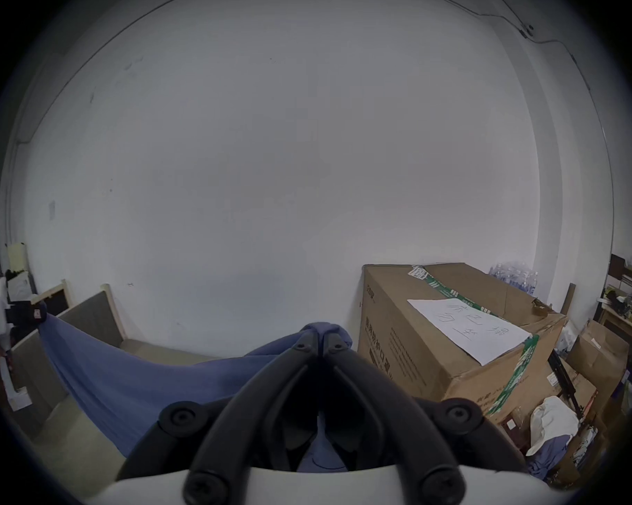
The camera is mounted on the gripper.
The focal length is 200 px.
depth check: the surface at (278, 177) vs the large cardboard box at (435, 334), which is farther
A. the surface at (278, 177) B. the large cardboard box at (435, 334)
A
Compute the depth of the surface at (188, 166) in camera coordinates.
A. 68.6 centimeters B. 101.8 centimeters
A
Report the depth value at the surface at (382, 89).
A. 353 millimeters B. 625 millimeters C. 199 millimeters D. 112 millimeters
B
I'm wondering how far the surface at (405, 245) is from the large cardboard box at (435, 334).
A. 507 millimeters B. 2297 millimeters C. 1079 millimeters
A
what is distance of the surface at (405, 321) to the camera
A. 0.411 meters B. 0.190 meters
A
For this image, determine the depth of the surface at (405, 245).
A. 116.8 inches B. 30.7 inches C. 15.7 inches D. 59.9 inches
B
